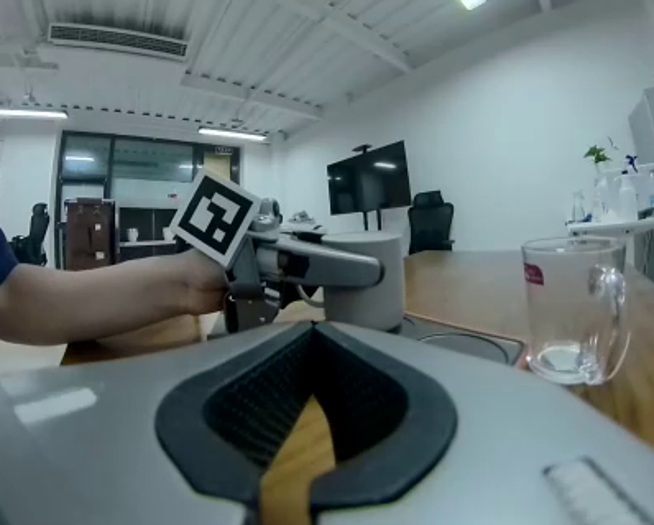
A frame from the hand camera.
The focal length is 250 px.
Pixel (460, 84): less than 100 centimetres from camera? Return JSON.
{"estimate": false}
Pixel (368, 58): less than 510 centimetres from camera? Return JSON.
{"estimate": true}
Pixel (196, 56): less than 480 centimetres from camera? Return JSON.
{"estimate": true}
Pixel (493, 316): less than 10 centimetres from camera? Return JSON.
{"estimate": false}
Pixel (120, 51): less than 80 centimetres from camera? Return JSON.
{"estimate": false}
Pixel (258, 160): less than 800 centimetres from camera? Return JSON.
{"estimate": true}
